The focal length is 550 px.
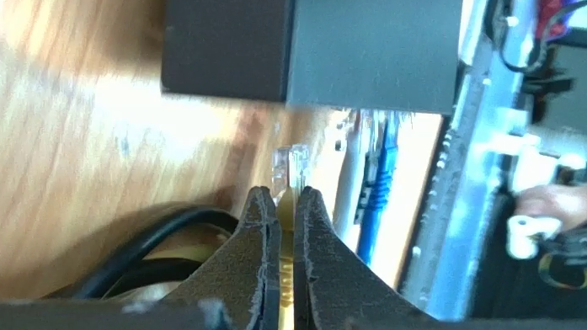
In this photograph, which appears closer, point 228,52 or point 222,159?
point 228,52

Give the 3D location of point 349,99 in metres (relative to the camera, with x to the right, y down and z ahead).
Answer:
(0.012, -0.014, 0.120)

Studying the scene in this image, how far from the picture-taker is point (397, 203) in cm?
33.9

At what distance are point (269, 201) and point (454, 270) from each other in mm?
561

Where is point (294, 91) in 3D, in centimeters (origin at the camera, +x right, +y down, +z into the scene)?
(0.0, -1.3, 9.3)

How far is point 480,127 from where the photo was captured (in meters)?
0.60

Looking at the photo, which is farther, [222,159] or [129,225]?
[222,159]

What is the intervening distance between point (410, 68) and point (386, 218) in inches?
6.62

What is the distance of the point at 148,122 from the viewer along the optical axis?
0.11 metres

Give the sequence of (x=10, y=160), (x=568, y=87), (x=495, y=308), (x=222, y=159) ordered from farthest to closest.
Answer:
(x=568, y=87) > (x=495, y=308) > (x=222, y=159) > (x=10, y=160)

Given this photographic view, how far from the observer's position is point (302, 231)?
0.362 feet

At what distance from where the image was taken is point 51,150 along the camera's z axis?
91 mm

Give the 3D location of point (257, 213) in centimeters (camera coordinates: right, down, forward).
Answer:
(-0.8, 1.1, 12.1)

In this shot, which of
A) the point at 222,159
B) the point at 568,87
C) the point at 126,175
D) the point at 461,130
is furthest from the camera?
the point at 568,87

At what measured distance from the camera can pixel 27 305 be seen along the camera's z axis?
3.4 centimetres

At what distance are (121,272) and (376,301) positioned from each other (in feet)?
0.18

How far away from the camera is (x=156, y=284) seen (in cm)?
12.3

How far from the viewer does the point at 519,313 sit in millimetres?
998

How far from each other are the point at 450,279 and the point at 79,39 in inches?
24.20

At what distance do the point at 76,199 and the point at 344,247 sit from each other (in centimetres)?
5.0

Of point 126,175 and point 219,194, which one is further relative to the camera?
point 219,194

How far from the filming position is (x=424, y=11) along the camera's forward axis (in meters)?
0.17

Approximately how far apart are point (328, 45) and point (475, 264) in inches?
34.81
